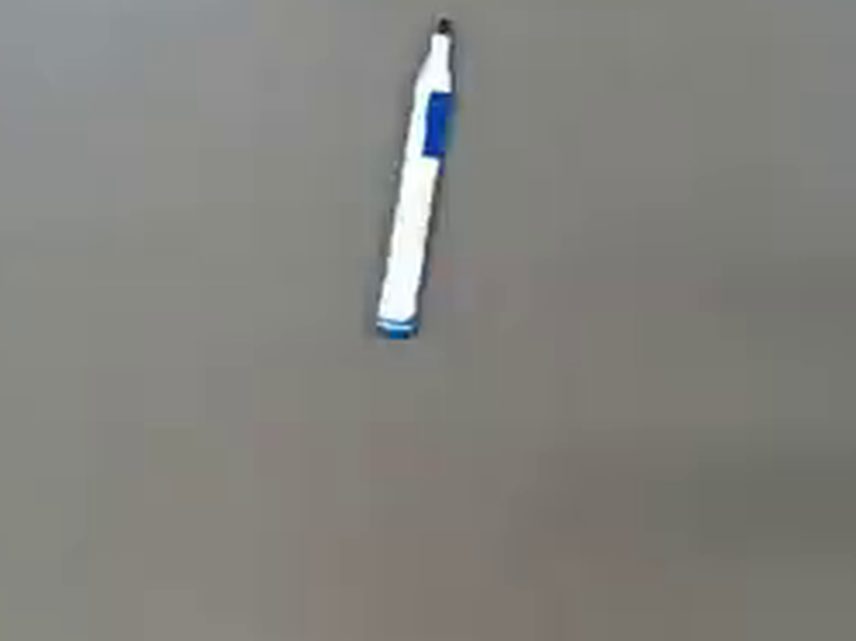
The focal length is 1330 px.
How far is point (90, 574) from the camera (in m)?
0.612
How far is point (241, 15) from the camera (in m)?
0.569
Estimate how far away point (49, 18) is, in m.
0.575
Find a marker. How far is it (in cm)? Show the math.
Pixel: (416, 186)
Edge pixels: (393, 339), (446, 21)
Apparent size = √((446 − 393)² + (339 − 21)²) = 322 px
True size ≈ 13.7 cm
Distance = focal length × true size / apparent size = 1330 × 13.7 / 322 = 56.6 cm
